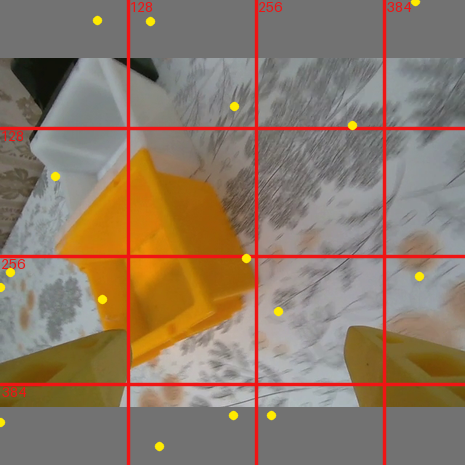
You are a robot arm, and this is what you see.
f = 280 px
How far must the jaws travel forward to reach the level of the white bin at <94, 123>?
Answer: Approximately 0.243 m
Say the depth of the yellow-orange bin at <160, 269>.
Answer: Approximately 0.286 m
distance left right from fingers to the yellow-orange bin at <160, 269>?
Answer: Left 0.075 m
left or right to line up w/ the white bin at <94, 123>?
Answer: Left
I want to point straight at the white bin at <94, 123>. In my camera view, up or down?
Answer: Up
